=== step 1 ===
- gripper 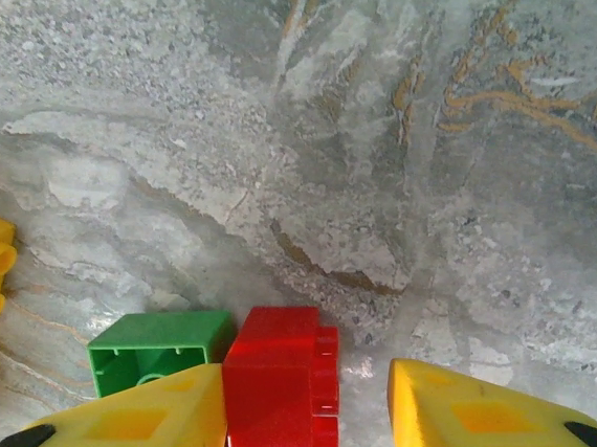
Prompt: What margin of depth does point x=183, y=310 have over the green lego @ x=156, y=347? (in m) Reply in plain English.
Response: The depth gap between the green lego @ x=156, y=347 and the farther point x=183, y=310 is 0.020 meters.

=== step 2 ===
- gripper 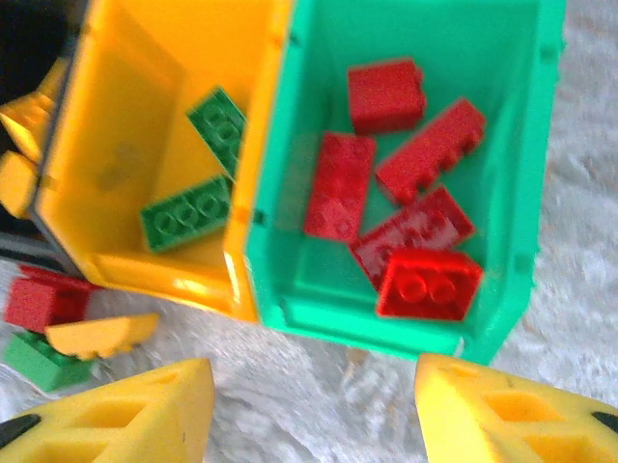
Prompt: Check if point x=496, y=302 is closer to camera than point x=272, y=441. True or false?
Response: True

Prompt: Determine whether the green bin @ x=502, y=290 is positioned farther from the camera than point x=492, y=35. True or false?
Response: False

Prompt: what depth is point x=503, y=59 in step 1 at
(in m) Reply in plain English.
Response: From where the picture was taken, point x=503, y=59 in step 1 is about 0.096 meters away.

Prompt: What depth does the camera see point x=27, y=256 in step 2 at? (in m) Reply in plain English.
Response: Seen from the camera, point x=27, y=256 in step 2 lies at a depth of 0.260 meters.

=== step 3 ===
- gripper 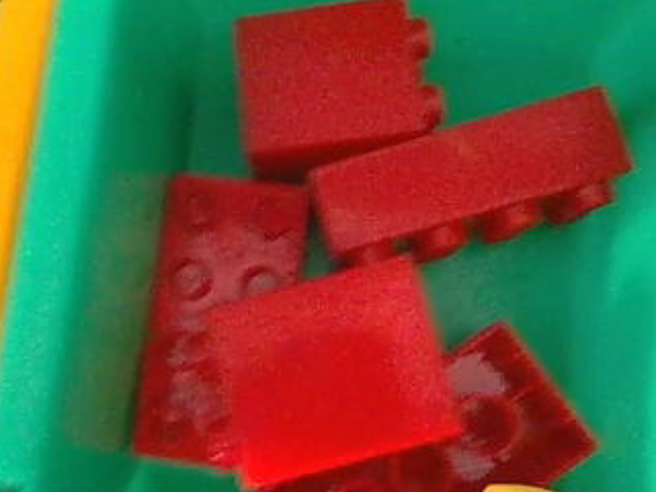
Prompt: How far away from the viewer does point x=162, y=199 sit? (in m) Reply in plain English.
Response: From the viewpoint of this photo, point x=162, y=199 is 0.174 meters away.

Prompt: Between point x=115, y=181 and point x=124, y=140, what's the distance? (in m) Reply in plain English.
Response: Between point x=115, y=181 and point x=124, y=140, the distance is 0.008 meters.

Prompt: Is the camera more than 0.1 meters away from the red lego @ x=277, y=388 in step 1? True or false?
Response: False

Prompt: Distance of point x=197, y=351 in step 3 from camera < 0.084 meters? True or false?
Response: False

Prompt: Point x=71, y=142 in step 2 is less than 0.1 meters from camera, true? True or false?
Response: False

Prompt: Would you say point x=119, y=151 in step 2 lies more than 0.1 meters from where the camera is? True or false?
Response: True

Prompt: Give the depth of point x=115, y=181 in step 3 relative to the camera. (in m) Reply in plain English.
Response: The camera sees point x=115, y=181 in step 3 at a depth of 0.139 meters.

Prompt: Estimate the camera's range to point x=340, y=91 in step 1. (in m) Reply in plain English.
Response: Point x=340, y=91 in step 1 sits 0.102 meters from the camera.

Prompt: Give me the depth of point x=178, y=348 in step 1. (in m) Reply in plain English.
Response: Point x=178, y=348 in step 1 lies at roughly 0.100 meters from the camera.

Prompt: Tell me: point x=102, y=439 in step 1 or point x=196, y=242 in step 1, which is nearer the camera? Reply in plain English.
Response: Of the two, point x=102, y=439 in step 1 and point x=196, y=242 in step 1, the one nearest the camera is point x=102, y=439 in step 1.

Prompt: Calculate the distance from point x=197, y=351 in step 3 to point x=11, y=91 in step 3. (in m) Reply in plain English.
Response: Point x=197, y=351 in step 3 and point x=11, y=91 in step 3 sit about 0.071 meters from each other.

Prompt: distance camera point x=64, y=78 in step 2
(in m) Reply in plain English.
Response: Point x=64, y=78 in step 2 sits 0.211 meters from the camera.

